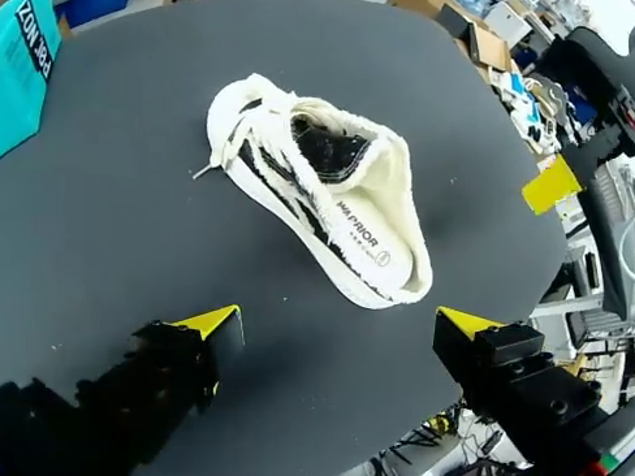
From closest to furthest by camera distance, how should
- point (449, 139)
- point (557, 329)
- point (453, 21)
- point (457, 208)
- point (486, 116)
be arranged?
point (457, 208) → point (449, 139) → point (486, 116) → point (453, 21) → point (557, 329)

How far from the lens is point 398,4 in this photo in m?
1.199

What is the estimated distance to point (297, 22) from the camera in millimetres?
337

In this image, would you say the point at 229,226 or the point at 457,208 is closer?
the point at 229,226

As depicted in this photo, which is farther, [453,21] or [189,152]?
[453,21]

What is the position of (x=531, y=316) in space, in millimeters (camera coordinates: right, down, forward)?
(1186, 481, 1160)

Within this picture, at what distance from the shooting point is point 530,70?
243.2cm

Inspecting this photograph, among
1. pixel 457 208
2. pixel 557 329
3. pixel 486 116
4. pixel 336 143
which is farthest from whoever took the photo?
pixel 557 329

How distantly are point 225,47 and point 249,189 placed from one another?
22.0 cm

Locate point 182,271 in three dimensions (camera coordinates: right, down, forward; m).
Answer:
(-0.115, 0.030, 0.214)

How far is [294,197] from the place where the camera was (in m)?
0.199

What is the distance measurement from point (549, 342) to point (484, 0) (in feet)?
13.980

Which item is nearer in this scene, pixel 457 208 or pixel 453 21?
pixel 457 208

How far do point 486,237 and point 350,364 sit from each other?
0.808ft

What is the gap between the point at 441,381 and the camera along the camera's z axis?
254 millimetres

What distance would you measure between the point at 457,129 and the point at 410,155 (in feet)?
0.437

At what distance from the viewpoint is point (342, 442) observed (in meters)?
0.211

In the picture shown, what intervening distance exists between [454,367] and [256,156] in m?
0.188

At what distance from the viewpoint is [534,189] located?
0.521 feet

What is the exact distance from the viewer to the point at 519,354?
63 millimetres

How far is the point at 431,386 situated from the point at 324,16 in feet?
1.870

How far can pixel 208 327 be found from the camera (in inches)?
3.42

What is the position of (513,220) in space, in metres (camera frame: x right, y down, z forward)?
(0.307, -0.022, 0.354)
